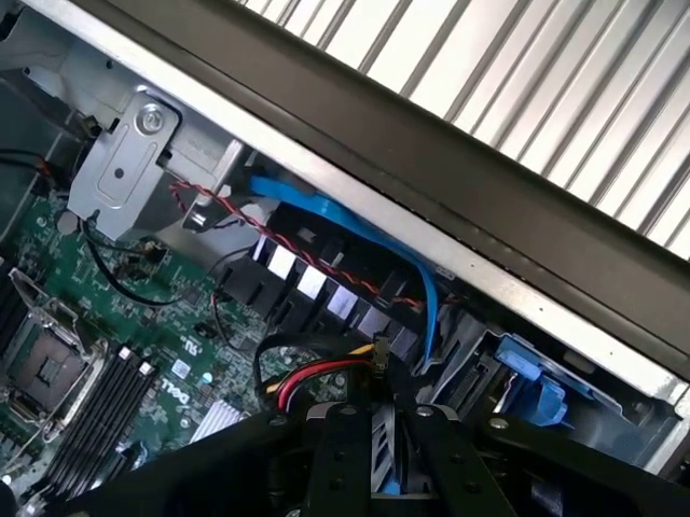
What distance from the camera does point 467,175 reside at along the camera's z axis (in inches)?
6.02

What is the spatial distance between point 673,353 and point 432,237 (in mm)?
90

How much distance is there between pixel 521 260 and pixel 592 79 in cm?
24.9

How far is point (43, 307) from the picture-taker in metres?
0.349

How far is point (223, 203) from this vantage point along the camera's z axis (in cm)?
17.4

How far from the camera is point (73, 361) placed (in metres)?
0.347

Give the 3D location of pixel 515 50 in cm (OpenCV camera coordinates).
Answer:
(13.2, -16.5, 32.4)

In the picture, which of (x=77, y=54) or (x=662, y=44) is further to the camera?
(x=662, y=44)

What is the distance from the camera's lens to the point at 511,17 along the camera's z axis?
325 mm

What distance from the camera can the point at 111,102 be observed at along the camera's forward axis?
255mm

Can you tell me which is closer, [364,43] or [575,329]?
[575,329]

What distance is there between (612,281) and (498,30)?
0.261m

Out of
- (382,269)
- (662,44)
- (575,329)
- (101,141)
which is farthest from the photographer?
(662,44)

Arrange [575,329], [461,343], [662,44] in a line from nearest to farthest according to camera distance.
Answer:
[575,329] → [461,343] → [662,44]

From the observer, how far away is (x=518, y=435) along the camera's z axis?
98 mm

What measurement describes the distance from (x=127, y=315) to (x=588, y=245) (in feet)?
1.083

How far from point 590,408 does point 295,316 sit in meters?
0.153

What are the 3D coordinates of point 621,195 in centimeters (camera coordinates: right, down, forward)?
(20.7, -5.1, 31.4)

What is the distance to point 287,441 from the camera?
9.8 centimetres

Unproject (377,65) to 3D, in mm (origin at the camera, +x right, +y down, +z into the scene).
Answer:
(27, -159, 339)

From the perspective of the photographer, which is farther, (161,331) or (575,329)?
(161,331)

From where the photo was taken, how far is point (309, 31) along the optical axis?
1.133 ft

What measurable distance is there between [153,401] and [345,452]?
30.4 cm
